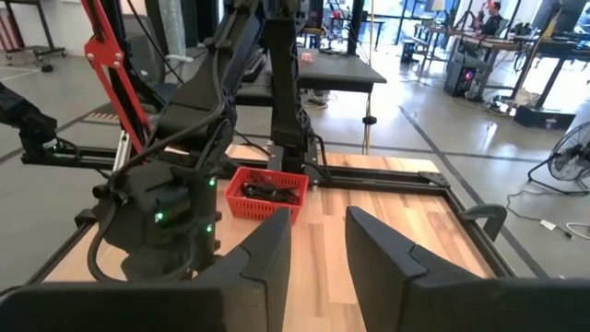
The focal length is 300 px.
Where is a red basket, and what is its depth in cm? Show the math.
Location: (249, 208)
Endpoints: (226, 190), (303, 201)
Size in pixels = sqrt((303 - 226)**2 + (201 - 190)**2) = 78 px
True size ~ 15.1 cm
Distance from the camera = focal length * true size / size in pixels = 300 * 15.1 / 78 = 58.1 cm
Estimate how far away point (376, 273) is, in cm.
7.7
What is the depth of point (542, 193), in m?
2.392
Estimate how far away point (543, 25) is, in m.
3.494
